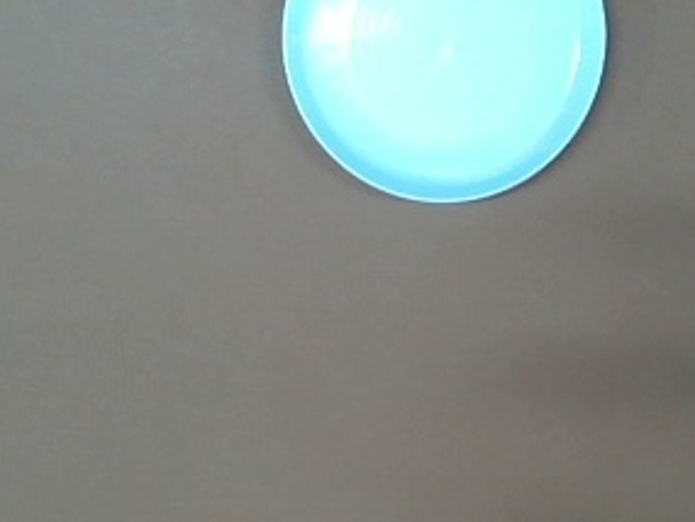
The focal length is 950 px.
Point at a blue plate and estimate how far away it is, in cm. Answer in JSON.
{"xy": [447, 20], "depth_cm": 55.0}
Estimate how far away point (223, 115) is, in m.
0.571
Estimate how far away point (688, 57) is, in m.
0.557
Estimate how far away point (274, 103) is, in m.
0.569
